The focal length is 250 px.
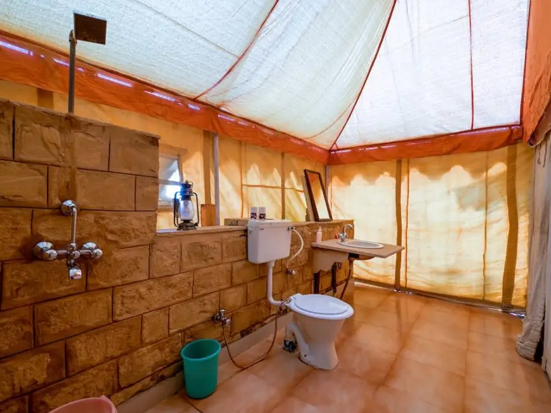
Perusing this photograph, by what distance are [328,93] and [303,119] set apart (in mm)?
366

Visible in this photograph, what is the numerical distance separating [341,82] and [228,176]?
149 cm

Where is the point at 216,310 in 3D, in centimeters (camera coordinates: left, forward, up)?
(41, 171, -73)

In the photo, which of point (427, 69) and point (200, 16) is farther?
point (427, 69)

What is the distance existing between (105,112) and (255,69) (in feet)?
3.75

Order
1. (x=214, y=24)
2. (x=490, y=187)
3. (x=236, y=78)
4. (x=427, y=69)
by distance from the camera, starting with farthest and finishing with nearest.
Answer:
(x=490, y=187)
(x=427, y=69)
(x=236, y=78)
(x=214, y=24)

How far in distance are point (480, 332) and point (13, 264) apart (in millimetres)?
3359

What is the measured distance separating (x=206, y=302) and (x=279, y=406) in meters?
0.74

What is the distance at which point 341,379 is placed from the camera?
1643 mm

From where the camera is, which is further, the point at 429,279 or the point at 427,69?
the point at 429,279

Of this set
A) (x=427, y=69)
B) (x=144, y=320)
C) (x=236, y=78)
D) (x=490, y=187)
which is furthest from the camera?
(x=490, y=187)

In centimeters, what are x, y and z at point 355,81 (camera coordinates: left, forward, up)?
(-83, 261, 130)

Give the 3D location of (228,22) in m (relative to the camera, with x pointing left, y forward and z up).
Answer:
(0.31, 1.59, 1.18)

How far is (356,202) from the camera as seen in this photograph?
12.0ft

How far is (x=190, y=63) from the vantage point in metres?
1.74

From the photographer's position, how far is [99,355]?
117 centimetres

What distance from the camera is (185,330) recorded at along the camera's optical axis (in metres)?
1.52

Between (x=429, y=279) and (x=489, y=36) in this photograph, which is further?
(x=429, y=279)

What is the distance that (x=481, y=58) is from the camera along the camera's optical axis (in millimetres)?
2206

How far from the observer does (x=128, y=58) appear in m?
1.57

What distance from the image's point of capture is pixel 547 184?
1809mm

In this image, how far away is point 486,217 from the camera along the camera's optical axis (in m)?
2.85

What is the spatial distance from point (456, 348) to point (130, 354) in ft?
7.86
